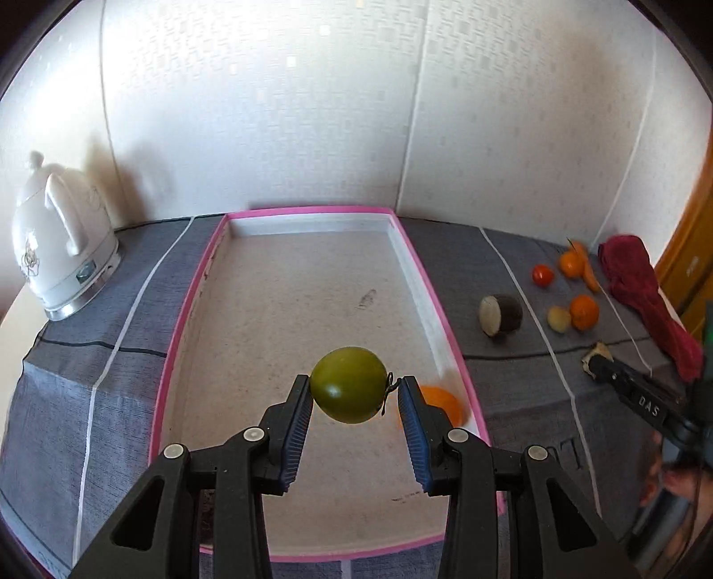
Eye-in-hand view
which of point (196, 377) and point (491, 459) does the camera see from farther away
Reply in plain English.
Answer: Point (196, 377) is deeper.
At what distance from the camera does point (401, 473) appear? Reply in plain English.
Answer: Maybe 141 mm.
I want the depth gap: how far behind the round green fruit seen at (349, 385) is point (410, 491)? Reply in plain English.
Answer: Depth difference is 31 mm.
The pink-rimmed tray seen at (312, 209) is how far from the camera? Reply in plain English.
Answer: Approximately 284 mm.
